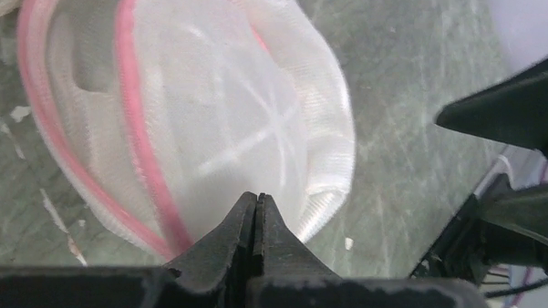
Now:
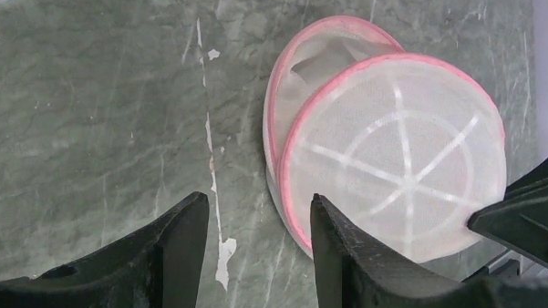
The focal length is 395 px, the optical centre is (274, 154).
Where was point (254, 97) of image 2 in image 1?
hidden
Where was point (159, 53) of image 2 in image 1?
out of view
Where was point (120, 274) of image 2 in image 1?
on the gripper
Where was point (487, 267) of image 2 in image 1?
[473, 194]
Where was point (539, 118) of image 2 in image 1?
[492, 8]
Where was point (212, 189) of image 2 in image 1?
hidden
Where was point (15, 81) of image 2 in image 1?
out of view
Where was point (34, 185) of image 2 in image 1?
out of view
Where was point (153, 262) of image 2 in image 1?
on the gripper
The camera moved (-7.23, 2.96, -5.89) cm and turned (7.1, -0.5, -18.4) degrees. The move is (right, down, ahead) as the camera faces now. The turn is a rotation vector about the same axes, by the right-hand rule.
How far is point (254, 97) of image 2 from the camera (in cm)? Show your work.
Match in image 1: hidden, so can't triangulate
Depth by eye ≈ 27.1 cm
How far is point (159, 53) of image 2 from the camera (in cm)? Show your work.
Match in image 1: out of view, so can't triangulate
Depth by eye ≈ 22.7 cm
